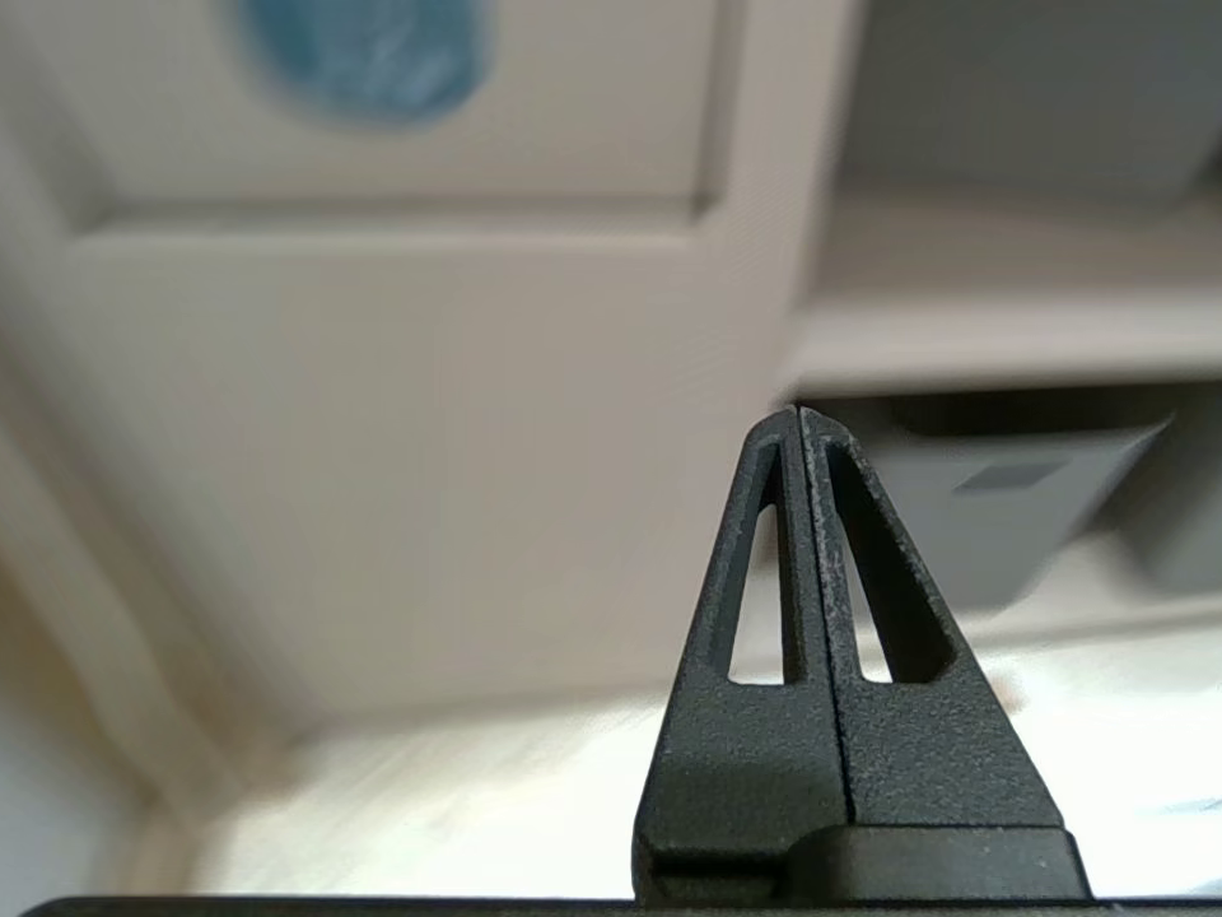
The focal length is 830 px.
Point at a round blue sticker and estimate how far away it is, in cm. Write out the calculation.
Location: (357, 50)
Opposite edges: (256, 63), (486, 63)
Size in the image = 486 - 256 = 230 px
Physical size ≈ 9.5 cm
Depth = focal length * physical size / size in the image = 830 * 9.5 / 230 = 34.3 cm
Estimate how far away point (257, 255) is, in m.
0.406
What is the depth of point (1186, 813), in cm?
82.4
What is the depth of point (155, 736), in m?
0.623
